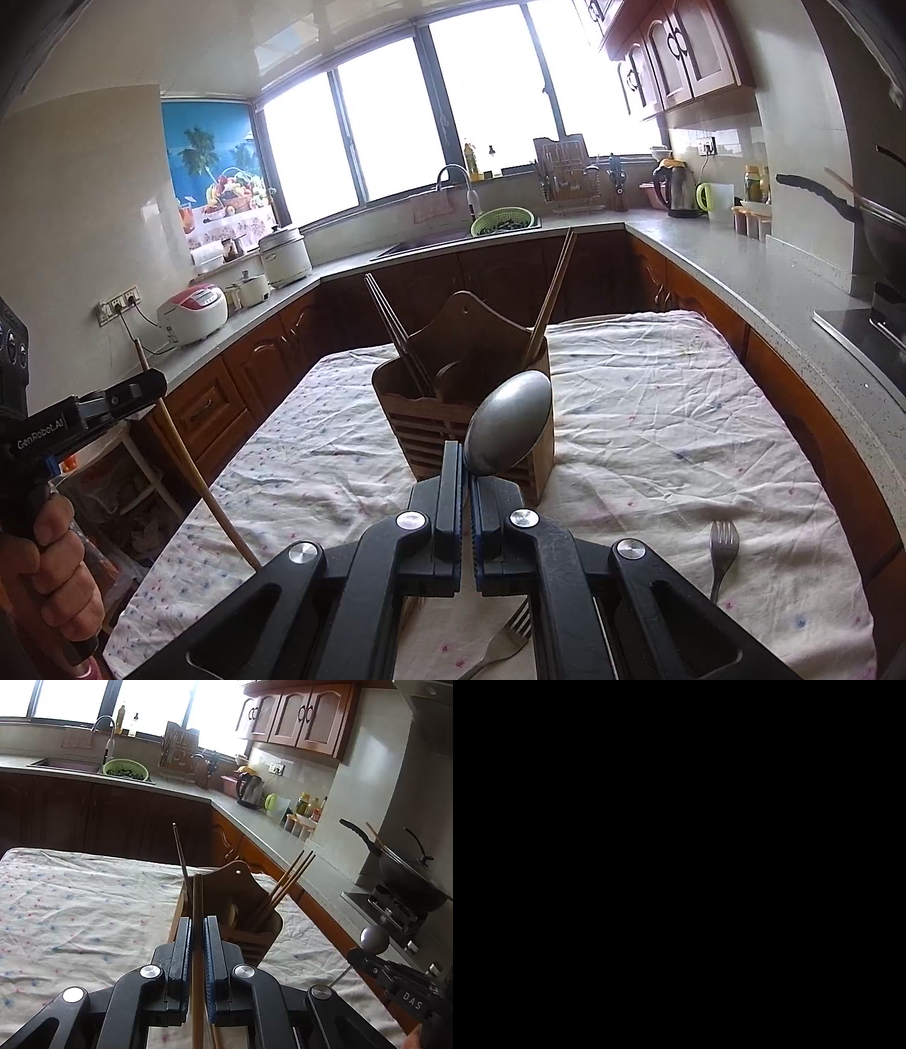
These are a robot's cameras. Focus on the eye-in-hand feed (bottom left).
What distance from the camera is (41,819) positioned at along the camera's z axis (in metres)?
1.13

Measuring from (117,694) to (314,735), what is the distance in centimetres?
152.9

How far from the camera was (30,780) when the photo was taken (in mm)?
998

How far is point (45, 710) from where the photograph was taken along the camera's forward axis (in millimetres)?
1336

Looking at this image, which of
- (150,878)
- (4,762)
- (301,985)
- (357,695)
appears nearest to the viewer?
(301,985)

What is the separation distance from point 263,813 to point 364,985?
132.5cm

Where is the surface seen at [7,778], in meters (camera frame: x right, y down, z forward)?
(-1.182, -0.478, 0.922)

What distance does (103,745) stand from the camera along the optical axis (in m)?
1.52

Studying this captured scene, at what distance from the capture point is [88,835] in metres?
1.31

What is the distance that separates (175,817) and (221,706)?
125.1 cm

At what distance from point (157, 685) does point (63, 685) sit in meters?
0.80

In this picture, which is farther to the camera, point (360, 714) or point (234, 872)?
point (360, 714)

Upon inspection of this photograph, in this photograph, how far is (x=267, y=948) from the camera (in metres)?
0.36

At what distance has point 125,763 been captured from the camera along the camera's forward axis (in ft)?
4.88

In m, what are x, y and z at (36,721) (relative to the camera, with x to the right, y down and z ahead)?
(-1.470, -1.153, 1.316)

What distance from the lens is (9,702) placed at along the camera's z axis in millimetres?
1120

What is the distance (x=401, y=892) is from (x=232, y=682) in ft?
6.70

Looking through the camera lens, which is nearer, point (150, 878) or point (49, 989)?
point (49, 989)

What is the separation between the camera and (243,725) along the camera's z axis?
1.78 metres

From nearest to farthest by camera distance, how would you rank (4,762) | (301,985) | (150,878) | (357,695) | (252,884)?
(252,884) < (301,985) < (150,878) < (357,695) < (4,762)

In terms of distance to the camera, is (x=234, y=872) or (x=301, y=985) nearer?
(x=234, y=872)

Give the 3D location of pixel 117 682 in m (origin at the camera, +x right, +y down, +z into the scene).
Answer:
(-0.822, -1.456, 1.474)

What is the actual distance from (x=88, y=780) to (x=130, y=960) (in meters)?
1.17
